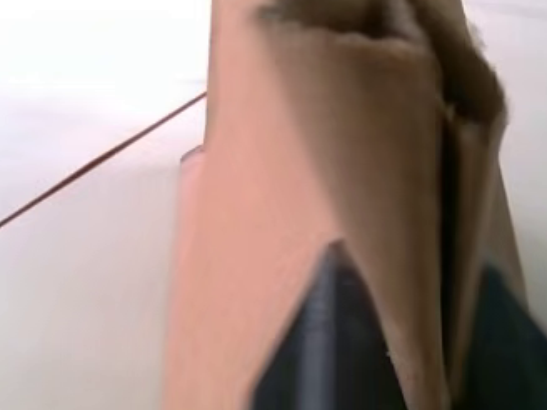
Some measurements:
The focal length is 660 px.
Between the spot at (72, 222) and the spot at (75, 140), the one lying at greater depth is the spot at (75, 140).
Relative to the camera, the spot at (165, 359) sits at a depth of 7.7 in.
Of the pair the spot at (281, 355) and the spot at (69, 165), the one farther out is the spot at (69, 165).
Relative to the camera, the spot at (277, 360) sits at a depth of 2.5 in.
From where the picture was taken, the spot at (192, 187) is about 10.3 in away.
